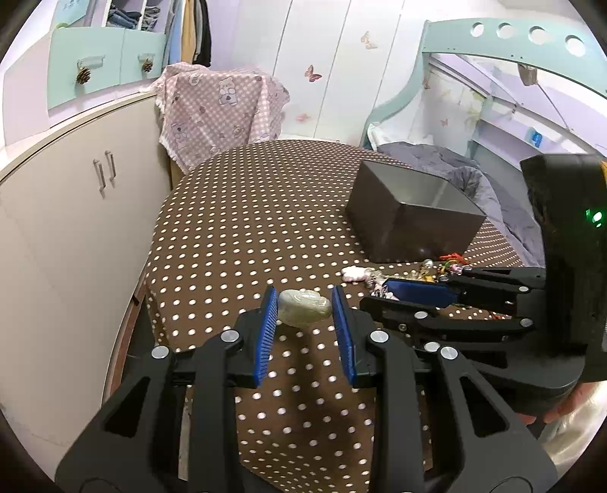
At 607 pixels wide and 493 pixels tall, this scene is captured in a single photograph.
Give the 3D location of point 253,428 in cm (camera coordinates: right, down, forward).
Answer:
(-2.7, 10.3, 9.1)

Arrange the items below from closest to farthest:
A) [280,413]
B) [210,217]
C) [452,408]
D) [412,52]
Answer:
[452,408] < [280,413] < [210,217] < [412,52]

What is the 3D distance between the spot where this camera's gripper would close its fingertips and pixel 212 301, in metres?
0.066

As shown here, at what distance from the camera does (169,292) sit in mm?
144

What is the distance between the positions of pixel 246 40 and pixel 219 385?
1772 mm

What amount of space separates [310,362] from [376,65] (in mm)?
1855

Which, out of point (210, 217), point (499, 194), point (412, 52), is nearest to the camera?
point (210, 217)

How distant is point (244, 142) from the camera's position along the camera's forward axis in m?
0.933

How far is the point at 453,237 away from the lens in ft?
0.697

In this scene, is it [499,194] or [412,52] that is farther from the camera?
[412,52]

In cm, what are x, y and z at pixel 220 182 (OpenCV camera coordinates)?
(-10.5, -6.5, 27.7)

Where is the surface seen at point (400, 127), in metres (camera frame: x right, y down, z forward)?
(0.776, -0.861, 1.641)

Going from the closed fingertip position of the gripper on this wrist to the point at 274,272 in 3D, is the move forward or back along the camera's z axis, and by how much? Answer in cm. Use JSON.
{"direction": "forward", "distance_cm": 5.1}

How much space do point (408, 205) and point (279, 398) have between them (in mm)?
165

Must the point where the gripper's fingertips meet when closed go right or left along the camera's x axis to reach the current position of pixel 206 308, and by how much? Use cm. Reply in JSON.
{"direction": "left", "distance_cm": 6.5}

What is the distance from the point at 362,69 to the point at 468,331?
71.10 inches

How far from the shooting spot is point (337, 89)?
4.762ft

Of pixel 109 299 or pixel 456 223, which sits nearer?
pixel 456 223

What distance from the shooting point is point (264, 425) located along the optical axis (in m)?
0.093

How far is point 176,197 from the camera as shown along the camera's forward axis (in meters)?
0.235

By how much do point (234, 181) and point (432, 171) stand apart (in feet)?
4.172

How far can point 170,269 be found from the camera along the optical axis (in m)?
0.160

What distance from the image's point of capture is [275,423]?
0.310 feet

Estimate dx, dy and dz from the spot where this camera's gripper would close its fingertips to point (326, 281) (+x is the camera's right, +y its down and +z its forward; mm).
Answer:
(18, 3, 54)

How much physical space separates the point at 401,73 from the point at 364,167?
1753mm

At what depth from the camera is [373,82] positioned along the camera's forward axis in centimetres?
141.8

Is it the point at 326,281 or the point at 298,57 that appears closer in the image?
the point at 326,281
